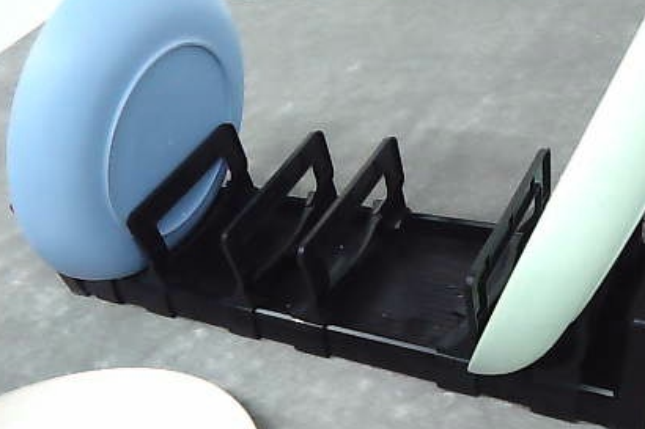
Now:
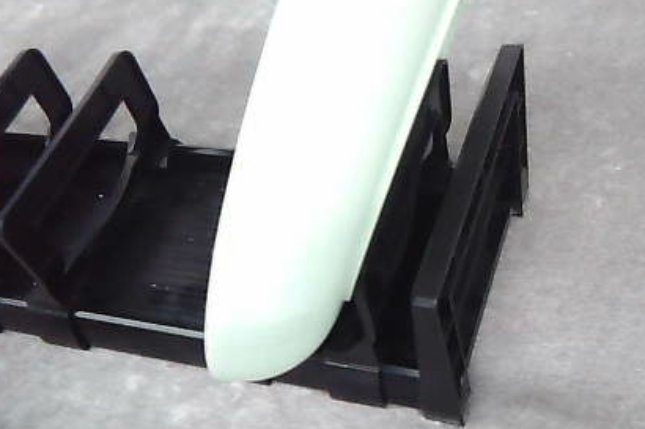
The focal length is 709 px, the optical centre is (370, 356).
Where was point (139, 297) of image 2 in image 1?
[374, 321]
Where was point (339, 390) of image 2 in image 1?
[539, 404]
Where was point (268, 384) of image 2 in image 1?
[476, 395]
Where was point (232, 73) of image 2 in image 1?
[449, 163]
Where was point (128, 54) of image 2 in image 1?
[394, 139]
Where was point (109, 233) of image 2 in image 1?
[355, 271]
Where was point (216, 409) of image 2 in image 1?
[431, 411]
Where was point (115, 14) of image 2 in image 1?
[353, 114]
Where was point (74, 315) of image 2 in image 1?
[327, 327]
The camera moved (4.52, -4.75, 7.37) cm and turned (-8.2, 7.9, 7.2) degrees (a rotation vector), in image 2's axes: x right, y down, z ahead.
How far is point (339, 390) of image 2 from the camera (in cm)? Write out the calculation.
Same point in image 1: (539, 404)
Lens distortion: small
With the camera's turn undone = (539, 404) rotated by (8.2, -7.9, -7.2) degrees = (437, 287)
Parallax in y = 287 − 390 = -103 px
Pixels from centre = 287 − 356 = -69 px
Depth = (focal length × move down − pixels from centre × move ahead) / parallax = (709 × (-4.75) − (-69) × 7.37) / (-103) = (-3367.75 − (-508.53)) / (-103) = -2859.22 / (-103) = 27.8 cm
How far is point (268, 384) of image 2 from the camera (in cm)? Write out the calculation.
Same point in image 1: (476, 395)
Lens distortion: small
With the camera's turn undone = (476, 395) rotated by (8.2, -7.9, -7.2) degrees = (375, 286)
Parallax in x = 375 − 268 = 107 px
Pixels from centre = 375 − 370 = 5 px
Depth = (focal length × move right − pixels from centre × move ahead) / parallax = (709 × 4.52 − 5 × 7.37) / 107 = (3204.68 − 36.85) / 107 = 3167.83 / 107 = 29.6 cm
